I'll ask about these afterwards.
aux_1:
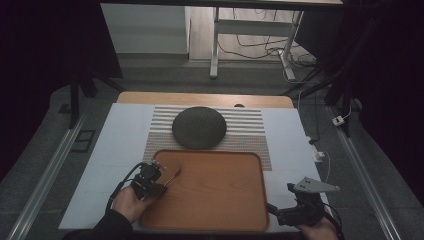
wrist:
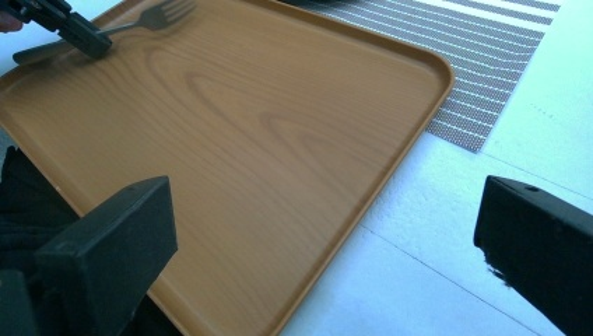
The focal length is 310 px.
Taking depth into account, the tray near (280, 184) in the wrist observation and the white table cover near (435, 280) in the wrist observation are 112 mm apart.
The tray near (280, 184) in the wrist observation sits 212 mm from the camera.
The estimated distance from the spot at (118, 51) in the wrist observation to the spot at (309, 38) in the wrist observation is 208 mm.
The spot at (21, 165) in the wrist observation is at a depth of 268 mm.
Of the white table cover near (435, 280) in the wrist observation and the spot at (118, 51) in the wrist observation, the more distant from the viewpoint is the spot at (118, 51) in the wrist observation.
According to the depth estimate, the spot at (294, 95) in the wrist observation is 256 mm from the camera.
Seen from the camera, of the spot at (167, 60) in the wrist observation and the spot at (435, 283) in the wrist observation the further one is the spot at (167, 60) in the wrist observation.
